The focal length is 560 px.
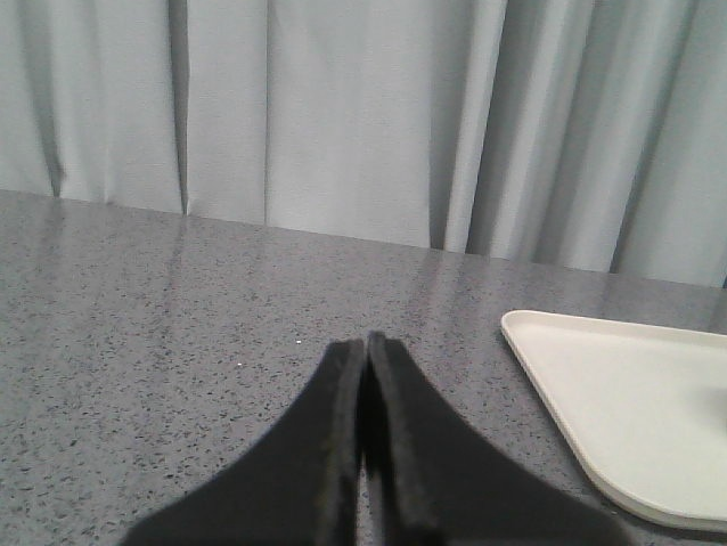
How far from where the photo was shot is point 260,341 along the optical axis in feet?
1.214

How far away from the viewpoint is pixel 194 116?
58.0cm

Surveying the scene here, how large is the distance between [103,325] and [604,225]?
1.766 feet

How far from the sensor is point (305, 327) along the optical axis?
1.307 ft

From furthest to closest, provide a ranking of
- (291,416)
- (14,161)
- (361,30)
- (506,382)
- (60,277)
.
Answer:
(14,161)
(361,30)
(60,277)
(506,382)
(291,416)

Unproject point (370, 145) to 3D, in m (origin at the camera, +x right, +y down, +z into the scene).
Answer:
(0.008, -0.140, 0.606)

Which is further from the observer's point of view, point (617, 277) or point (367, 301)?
point (617, 277)

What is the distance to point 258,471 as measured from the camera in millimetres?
71

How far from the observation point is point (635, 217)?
26.97 inches

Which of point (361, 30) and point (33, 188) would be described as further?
point (33, 188)

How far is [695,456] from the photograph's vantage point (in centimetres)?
31.2

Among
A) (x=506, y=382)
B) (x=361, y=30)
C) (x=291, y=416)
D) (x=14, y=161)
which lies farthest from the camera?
(x=14, y=161)

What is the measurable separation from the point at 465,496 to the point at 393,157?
0.565 m

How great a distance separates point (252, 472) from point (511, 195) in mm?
615

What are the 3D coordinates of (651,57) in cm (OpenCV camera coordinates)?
(30.2, -22.6, 58.1)

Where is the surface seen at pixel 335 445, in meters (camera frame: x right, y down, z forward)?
(-0.004, 0.023, 0.077)

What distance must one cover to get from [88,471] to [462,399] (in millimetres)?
199

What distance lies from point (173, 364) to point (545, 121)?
0.480m

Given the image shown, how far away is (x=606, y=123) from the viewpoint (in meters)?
0.619

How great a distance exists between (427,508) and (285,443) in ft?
0.077

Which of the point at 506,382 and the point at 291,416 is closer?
the point at 291,416

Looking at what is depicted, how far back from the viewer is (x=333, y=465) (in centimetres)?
7.2

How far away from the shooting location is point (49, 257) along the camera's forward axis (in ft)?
1.497
